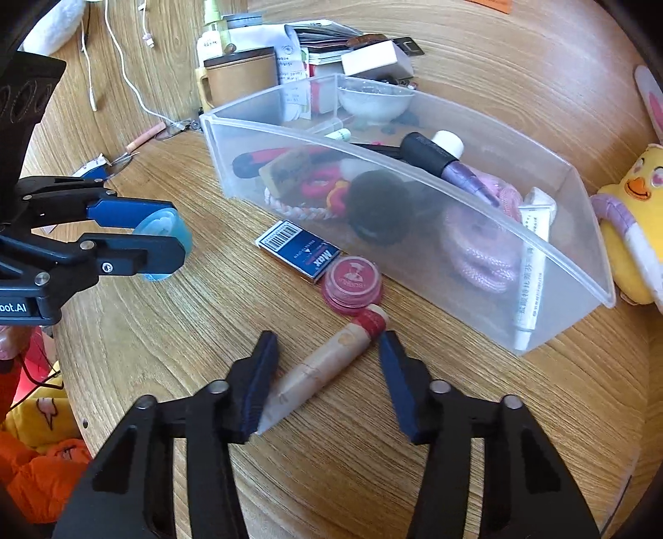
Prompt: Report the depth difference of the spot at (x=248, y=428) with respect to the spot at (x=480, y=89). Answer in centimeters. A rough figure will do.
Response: -15 cm

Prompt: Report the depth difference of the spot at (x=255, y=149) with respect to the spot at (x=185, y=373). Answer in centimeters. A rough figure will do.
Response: 2 cm

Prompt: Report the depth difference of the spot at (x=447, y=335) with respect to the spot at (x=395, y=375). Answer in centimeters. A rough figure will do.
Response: 4 cm

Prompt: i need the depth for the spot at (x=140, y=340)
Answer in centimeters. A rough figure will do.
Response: 12 cm

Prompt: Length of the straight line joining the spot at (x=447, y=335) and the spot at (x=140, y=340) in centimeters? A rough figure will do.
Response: 18 cm

